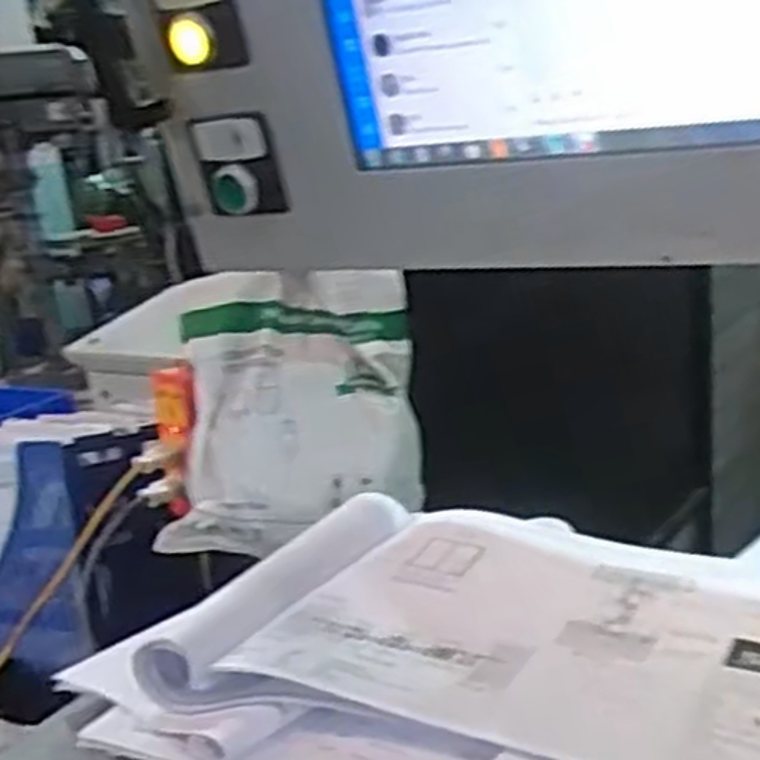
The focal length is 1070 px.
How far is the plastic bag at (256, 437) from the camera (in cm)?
92.1
